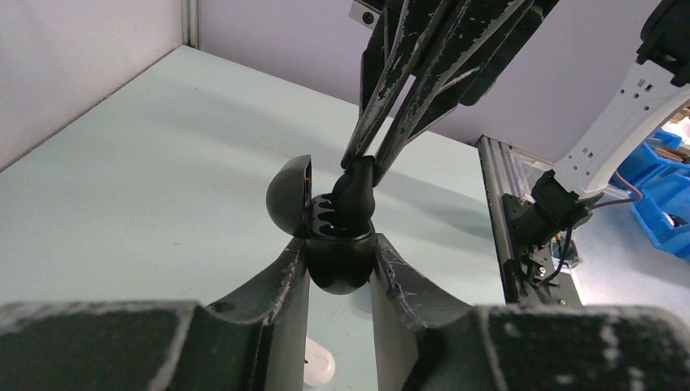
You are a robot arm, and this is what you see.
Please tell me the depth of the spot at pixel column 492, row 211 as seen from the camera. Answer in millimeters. 674 millimeters
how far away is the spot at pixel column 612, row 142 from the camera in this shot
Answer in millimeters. 451 millimeters
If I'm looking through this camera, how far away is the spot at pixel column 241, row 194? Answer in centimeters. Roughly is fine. 52 centimeters
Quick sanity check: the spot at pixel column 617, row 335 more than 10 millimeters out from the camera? yep
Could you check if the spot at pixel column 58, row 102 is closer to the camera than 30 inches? yep
